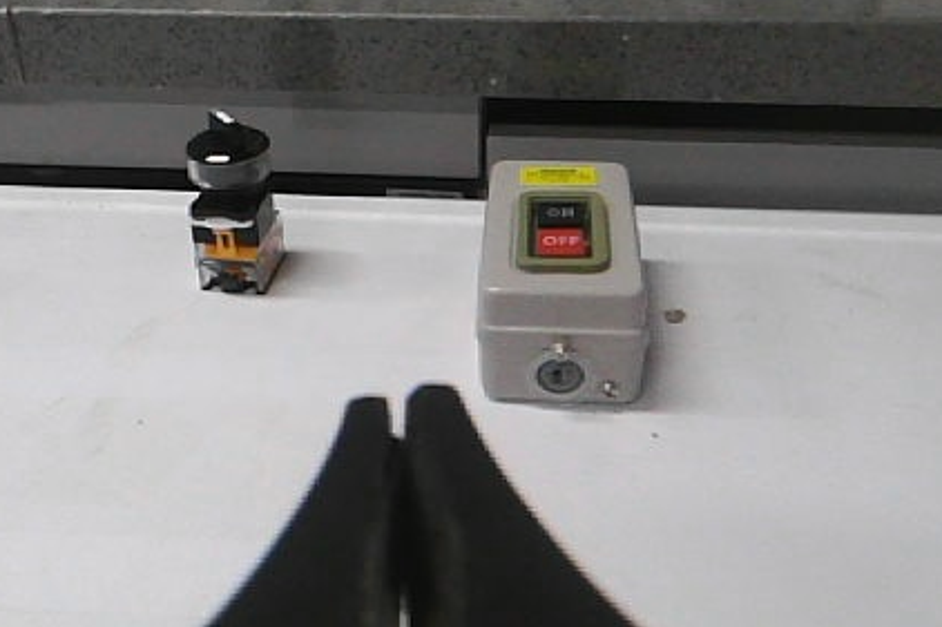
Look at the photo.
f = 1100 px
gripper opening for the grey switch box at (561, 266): 2 in
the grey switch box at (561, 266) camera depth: 15 in
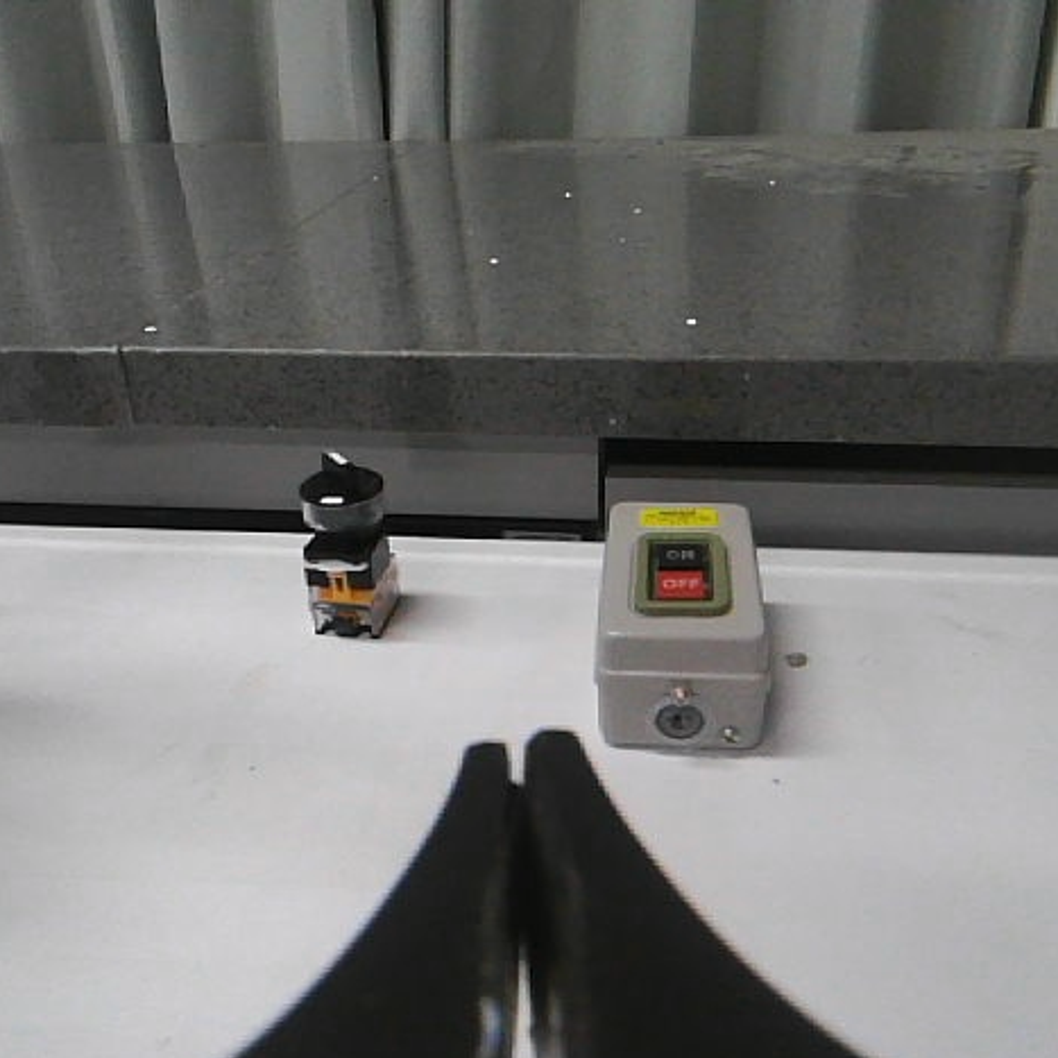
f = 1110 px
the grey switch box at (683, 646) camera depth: 15 in
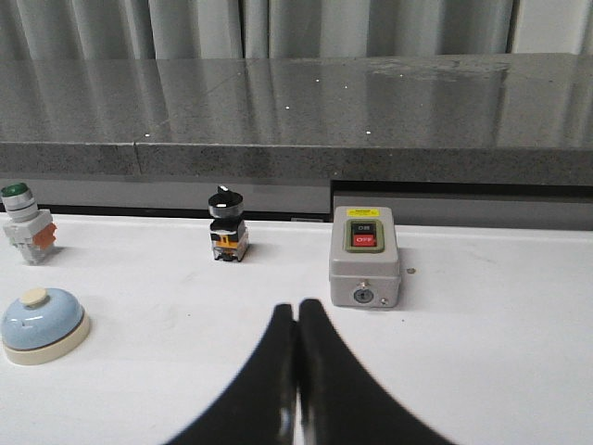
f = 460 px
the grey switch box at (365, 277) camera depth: 15 in
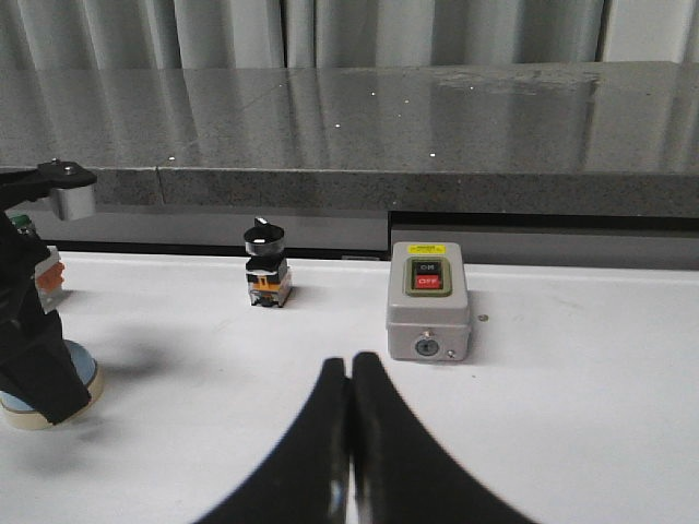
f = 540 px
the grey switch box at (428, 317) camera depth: 15 in
